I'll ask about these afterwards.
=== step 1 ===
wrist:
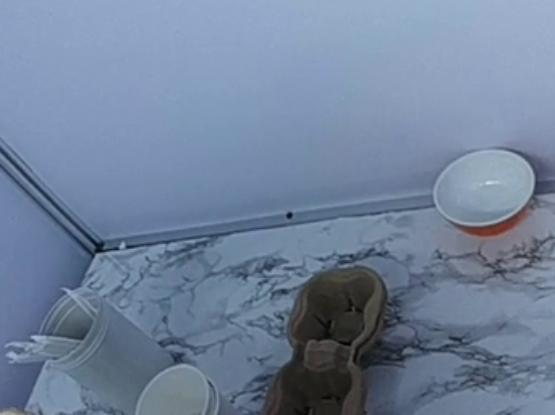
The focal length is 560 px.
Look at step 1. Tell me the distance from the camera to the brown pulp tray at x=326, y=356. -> approx. 21.3 inches
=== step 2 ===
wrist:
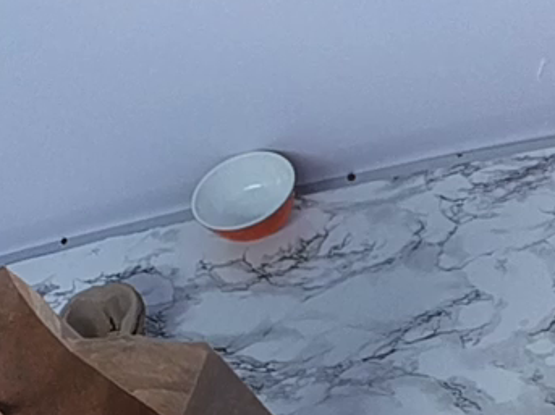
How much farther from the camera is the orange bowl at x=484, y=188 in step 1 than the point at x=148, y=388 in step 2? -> 16.3 inches
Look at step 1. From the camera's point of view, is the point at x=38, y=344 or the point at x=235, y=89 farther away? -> the point at x=235, y=89
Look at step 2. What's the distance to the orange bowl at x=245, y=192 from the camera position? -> approx. 25.0 inches
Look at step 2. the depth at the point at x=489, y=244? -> approx. 20.6 inches
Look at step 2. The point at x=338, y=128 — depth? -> approx. 24.5 inches
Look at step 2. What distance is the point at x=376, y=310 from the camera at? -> approx. 20.1 inches
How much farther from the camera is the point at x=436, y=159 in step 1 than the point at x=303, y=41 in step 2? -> 4.9 inches
